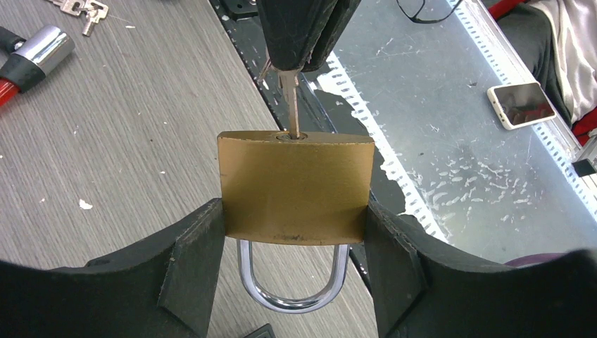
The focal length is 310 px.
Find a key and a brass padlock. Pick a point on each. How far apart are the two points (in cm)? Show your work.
Key: at (93, 17), depth: about 29.0 cm
Brass padlock: at (295, 182), depth: about 12.8 cm
Gap in the image plane: about 24.8 cm
Depth gap = 29.0 - 12.8 = 16.2 cm
Distance = sqrt(gap in the image plane^2 + depth gap^2) = sqrt(24.8^2 + 16.2^2) = 29.6 cm
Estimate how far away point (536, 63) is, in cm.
71.4
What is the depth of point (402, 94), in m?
0.432
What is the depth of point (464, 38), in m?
0.558
